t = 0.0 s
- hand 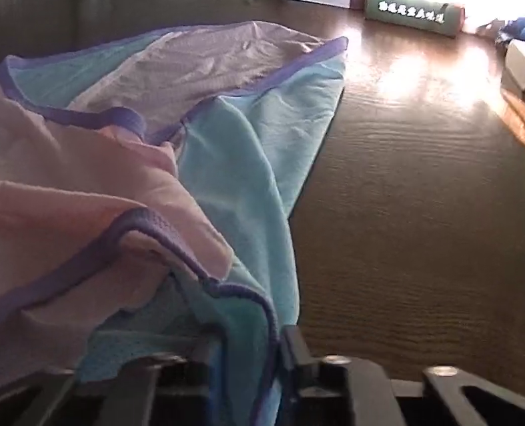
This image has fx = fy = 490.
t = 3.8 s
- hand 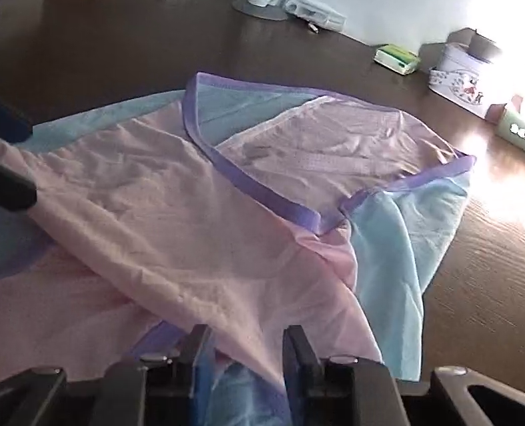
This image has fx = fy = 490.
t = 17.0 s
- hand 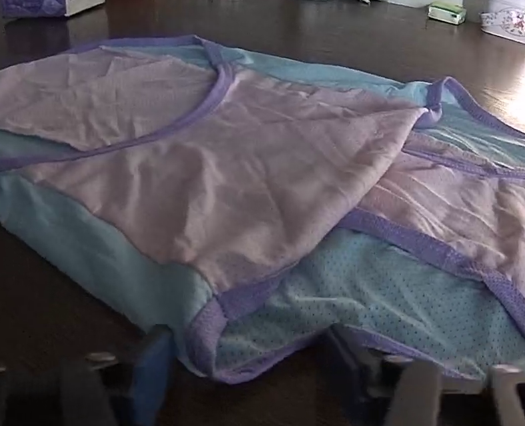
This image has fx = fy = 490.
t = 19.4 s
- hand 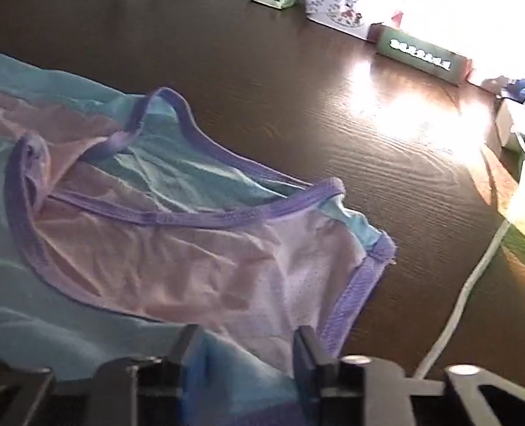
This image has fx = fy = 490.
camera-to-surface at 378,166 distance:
34.4 cm
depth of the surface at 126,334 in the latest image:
18.4 cm
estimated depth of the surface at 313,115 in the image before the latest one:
32.3 cm
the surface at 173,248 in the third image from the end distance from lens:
24.5 cm
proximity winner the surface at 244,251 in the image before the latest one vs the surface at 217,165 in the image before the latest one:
the surface at 244,251 in the image before the latest one
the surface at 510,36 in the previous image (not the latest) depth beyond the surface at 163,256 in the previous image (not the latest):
39.8 cm
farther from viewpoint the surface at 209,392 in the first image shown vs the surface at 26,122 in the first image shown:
the surface at 26,122 in the first image shown
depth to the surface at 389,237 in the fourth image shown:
26.5 cm
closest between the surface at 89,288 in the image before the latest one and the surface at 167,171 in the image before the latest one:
the surface at 89,288 in the image before the latest one
